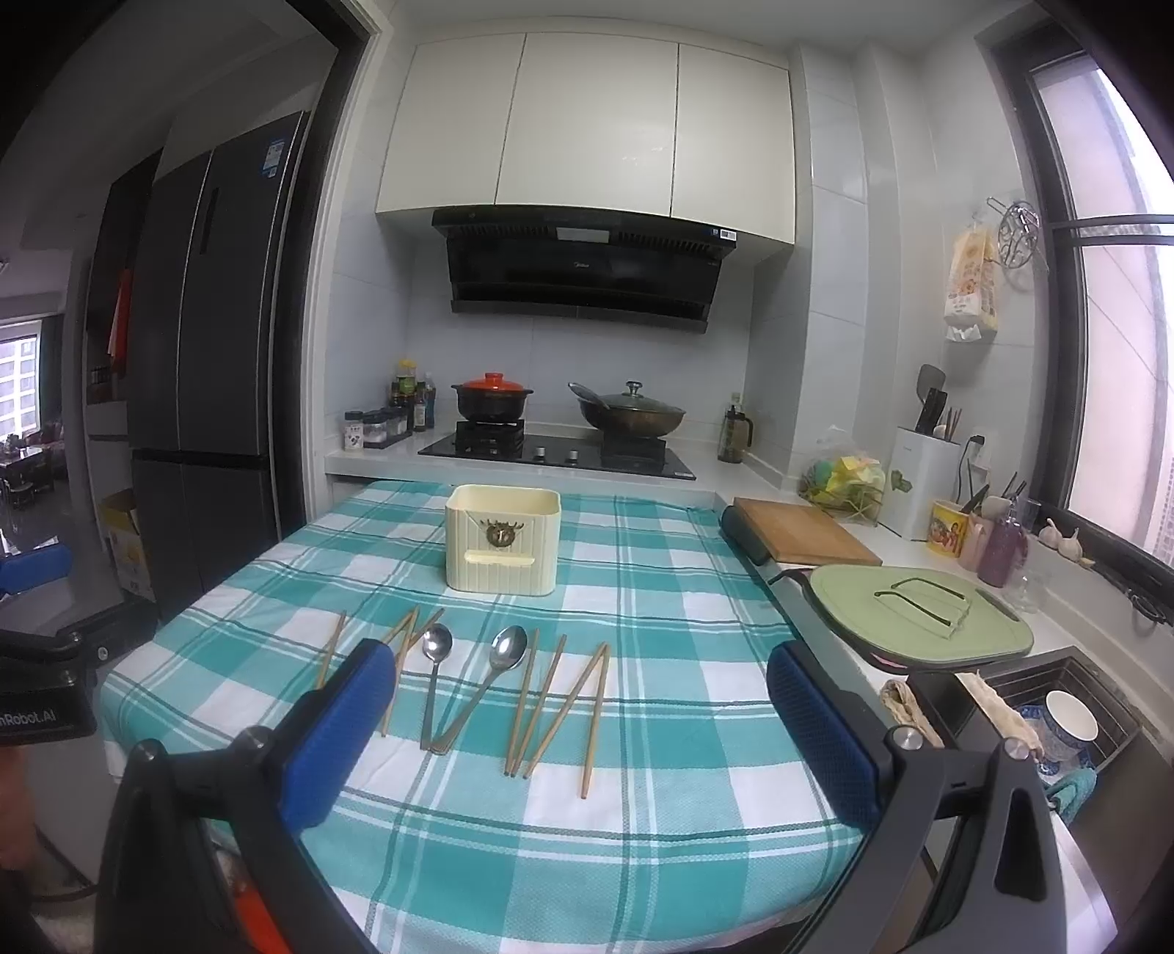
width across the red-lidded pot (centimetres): 21
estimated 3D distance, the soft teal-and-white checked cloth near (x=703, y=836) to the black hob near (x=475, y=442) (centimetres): 119
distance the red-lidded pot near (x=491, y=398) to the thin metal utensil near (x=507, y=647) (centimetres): 92
